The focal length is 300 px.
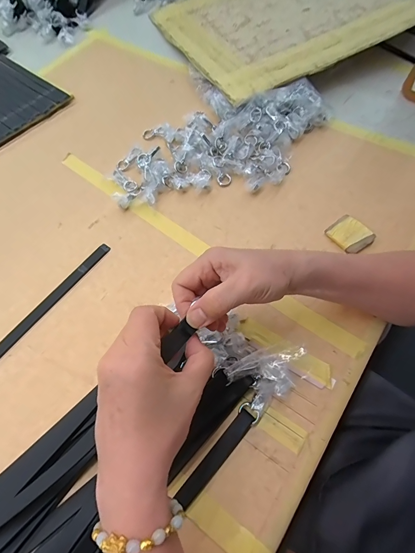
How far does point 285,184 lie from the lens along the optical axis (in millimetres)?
465

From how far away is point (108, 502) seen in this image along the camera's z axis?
200 mm

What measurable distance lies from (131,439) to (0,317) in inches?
11.79

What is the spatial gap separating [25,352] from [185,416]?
255mm

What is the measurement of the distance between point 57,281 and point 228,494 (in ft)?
1.074

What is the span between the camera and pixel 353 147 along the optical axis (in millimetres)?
488

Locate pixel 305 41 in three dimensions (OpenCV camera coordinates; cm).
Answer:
(18.6, -44.4, 56.2)

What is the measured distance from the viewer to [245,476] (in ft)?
0.958

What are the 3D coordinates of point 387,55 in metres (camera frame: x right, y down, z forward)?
(0.362, -0.445, 0.600)

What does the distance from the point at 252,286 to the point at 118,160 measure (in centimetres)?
37.3

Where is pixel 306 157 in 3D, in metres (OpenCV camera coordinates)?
(0.164, -0.198, 0.493)

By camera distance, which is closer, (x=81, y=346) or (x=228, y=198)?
(x=81, y=346)

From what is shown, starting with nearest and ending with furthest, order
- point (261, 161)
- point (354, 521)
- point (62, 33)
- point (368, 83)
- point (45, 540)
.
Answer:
point (45, 540) < point (354, 521) < point (261, 161) < point (368, 83) < point (62, 33)

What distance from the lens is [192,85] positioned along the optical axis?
1.903 ft

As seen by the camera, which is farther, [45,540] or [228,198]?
[228,198]

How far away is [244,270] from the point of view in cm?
25.7

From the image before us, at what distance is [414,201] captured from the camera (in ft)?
1.496

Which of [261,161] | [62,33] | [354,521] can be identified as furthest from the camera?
[62,33]

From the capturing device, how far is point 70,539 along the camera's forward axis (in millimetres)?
274

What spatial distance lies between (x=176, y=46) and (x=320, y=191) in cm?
46.5

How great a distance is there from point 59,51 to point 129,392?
80.0 cm

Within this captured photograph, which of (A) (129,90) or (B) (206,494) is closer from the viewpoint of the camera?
(B) (206,494)

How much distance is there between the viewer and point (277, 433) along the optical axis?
30.8 cm
